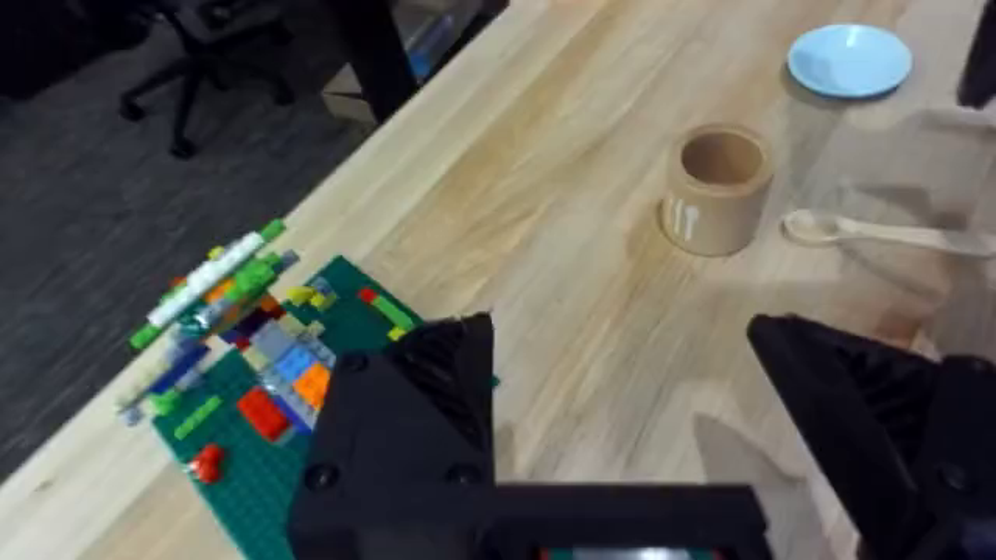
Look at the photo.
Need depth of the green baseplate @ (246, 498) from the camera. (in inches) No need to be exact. 13
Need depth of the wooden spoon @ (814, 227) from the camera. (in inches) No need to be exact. 14
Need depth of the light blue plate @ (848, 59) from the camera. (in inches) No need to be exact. 16
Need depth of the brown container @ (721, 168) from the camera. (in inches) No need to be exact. 14
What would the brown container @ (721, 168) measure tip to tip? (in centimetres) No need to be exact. 8
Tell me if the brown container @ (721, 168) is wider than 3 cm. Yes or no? yes
